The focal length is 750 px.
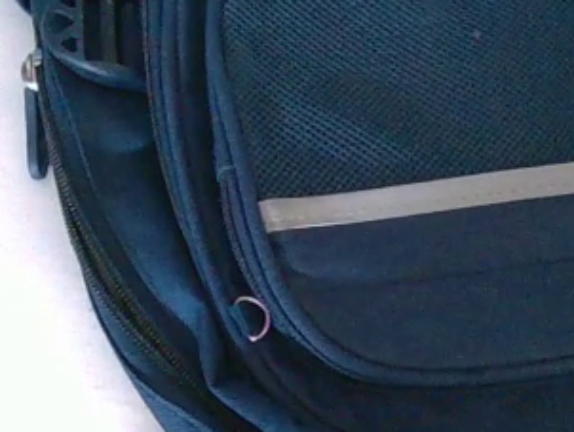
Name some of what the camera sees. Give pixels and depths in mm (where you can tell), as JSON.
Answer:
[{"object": "student bag", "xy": [559, 221], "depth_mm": 225}, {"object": "mesh pocket", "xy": [540, 52]}]

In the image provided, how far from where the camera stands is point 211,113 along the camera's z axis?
0.223m

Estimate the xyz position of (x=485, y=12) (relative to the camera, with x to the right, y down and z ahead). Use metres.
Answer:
(0.064, -0.065, 0.245)

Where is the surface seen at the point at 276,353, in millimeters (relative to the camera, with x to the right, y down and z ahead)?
(-3, 38, 206)

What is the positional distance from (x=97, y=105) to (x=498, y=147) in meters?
0.122

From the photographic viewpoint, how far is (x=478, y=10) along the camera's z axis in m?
0.245

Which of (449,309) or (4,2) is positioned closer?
(449,309)

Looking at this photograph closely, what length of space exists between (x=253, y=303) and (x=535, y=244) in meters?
0.086

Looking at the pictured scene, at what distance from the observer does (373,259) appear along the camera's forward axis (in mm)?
211

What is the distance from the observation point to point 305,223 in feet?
0.692

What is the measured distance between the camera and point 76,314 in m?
0.252

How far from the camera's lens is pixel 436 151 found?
0.227 m

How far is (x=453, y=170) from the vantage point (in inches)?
8.89

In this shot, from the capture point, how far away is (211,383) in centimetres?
20.4

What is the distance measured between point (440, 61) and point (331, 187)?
0.057 metres

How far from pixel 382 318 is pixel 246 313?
3.8 cm
